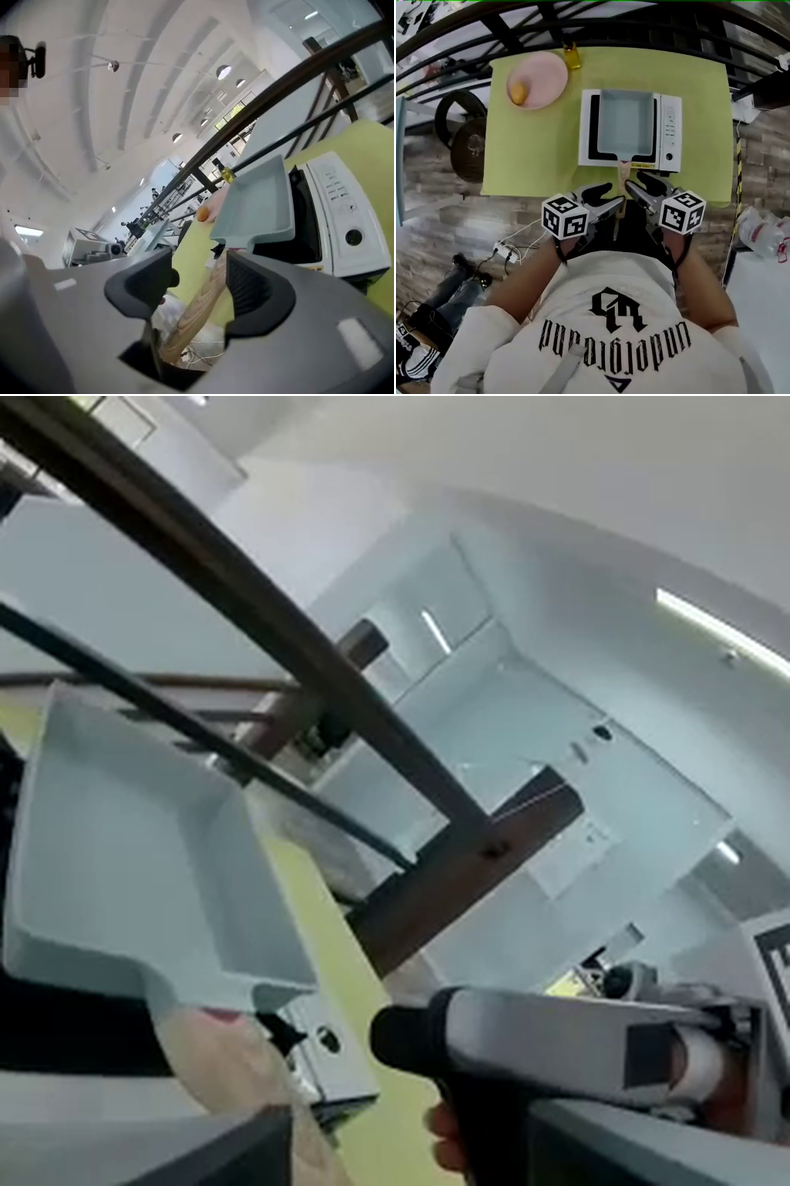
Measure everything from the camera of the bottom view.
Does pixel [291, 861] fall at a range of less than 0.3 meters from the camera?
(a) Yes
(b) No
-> b
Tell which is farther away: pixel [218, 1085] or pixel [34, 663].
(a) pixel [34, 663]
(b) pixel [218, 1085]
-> a
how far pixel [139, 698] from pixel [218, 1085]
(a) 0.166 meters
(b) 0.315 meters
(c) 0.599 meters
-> c
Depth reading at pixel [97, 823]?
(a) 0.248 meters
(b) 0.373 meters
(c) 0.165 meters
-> a
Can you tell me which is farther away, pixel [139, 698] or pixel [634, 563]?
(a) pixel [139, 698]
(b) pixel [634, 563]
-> b
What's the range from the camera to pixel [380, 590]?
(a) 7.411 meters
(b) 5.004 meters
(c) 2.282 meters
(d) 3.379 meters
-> d
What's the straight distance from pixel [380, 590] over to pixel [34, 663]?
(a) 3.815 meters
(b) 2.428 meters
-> b
